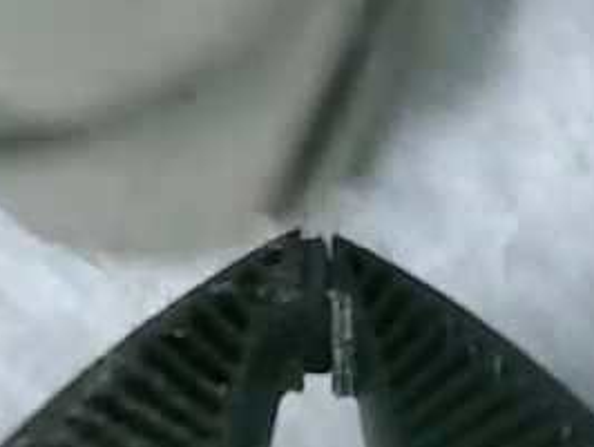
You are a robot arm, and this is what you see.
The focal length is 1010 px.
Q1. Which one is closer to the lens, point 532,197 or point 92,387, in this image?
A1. point 92,387

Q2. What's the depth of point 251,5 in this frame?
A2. 190mm

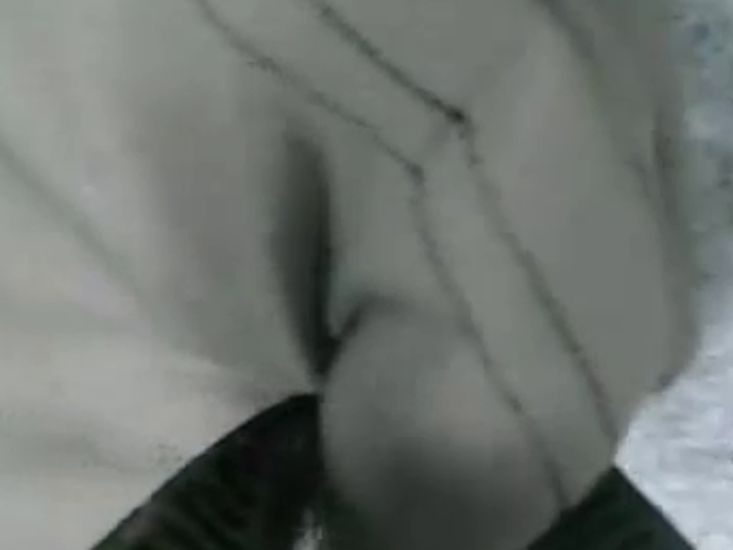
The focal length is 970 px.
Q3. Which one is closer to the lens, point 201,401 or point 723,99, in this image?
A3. point 723,99

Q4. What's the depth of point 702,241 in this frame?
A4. 111mm

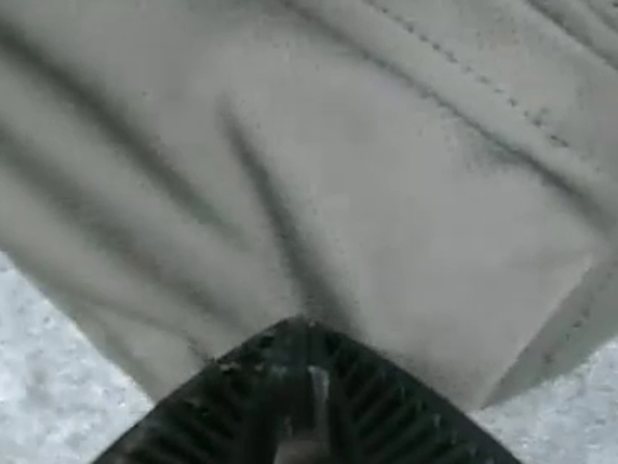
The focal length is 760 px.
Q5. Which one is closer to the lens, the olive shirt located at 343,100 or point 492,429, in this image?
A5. the olive shirt located at 343,100

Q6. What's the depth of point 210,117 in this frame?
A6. 119mm

